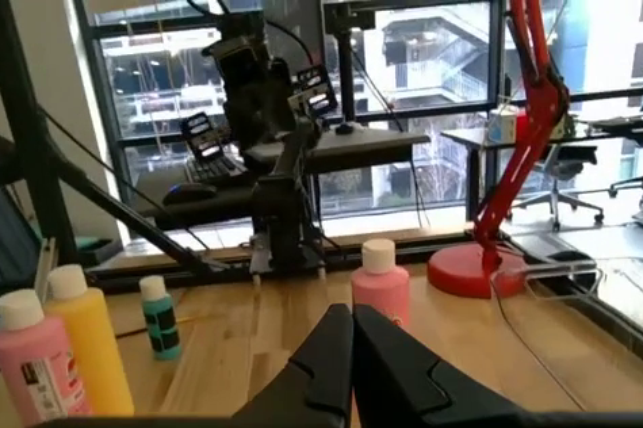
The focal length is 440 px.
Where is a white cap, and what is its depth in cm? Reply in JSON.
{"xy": [18, 304], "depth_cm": 32.5}
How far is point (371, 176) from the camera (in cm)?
357.7
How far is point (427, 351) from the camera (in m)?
0.077
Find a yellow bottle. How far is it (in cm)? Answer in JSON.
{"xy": [79, 305], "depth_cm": 37.4}
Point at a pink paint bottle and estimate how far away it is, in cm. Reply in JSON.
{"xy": [33, 354], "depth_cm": 32.7}
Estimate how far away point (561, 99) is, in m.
0.448
